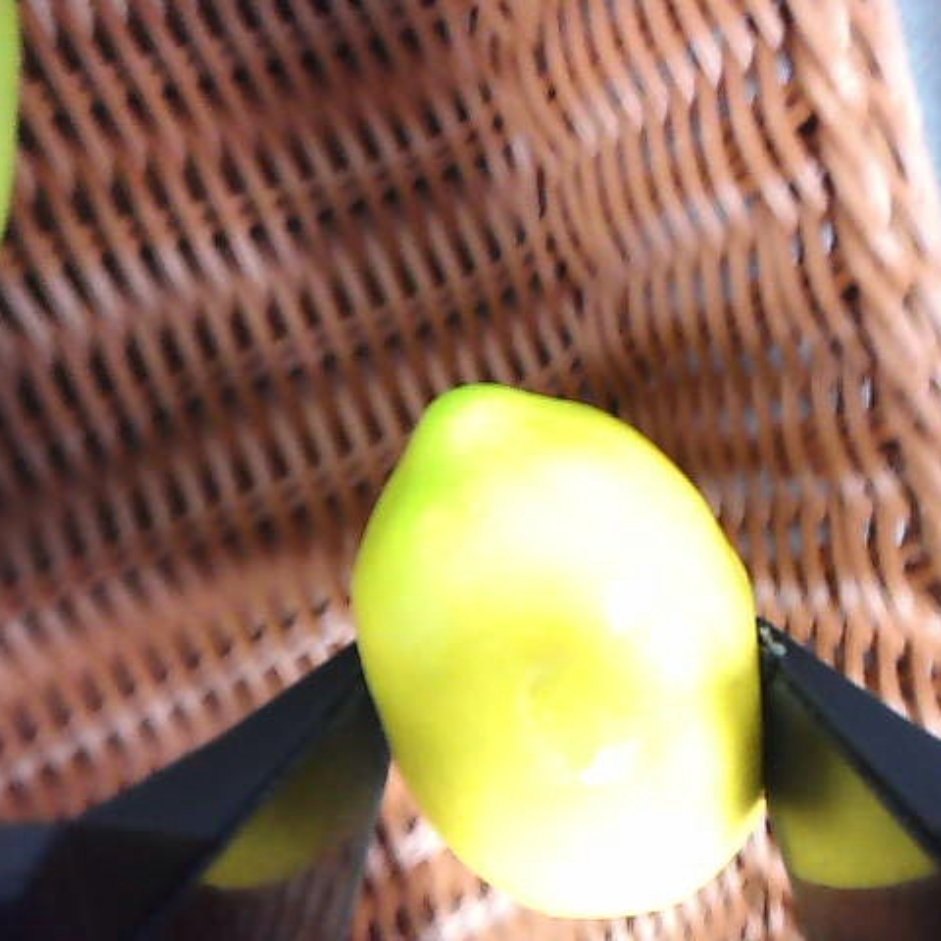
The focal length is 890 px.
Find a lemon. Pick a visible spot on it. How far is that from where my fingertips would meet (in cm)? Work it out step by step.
Where the fingertips would meet: at (570, 651), depth ≈ 13.3 cm
Lemon: at (557, 655), depth ≈ 10.1 cm
Forward = object depth - fingertip depth = 10.1 - 13.3 = -3.2 cm
Right of the fingertips ≈ -0.1 cm
Down from the fingertips ≈ -0.6 cm
Straight-line distance = √(forward² + right² + down²) = √((-3.2)² + (-0.1)² + (-0.6)²) = 3.3 cm
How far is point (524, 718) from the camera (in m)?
0.102
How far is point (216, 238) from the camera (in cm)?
14.1
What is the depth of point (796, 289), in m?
0.125
